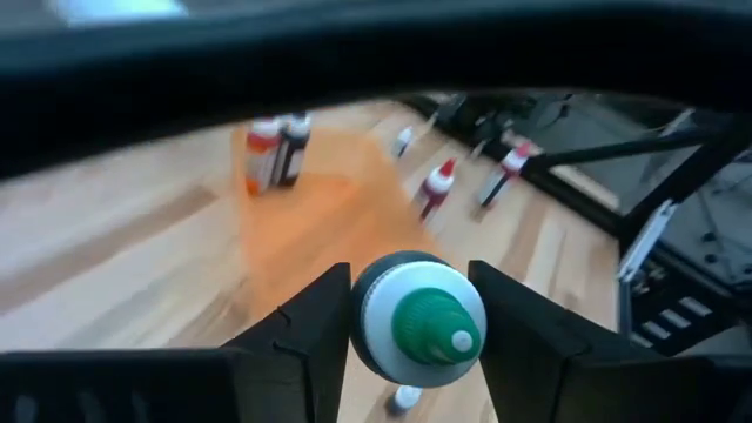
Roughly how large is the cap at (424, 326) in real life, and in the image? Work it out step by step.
Physical span: about 1.8 cm
Opposite edges: (391, 326), (476, 326)
Apparent span = 476 - 391 = 85 px
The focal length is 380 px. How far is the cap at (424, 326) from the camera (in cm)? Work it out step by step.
Distance from the camera = focal length * physical span / apparent span = 380 * 1.8 / 85 = 8.0 cm
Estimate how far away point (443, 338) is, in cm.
7.4
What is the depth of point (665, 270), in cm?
71.2
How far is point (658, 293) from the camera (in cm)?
72.9
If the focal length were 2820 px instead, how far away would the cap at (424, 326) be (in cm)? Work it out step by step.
Distance from the camera = focal length * physical span / apparent span = 2820 * 1.8 / 85 = 59.7 cm
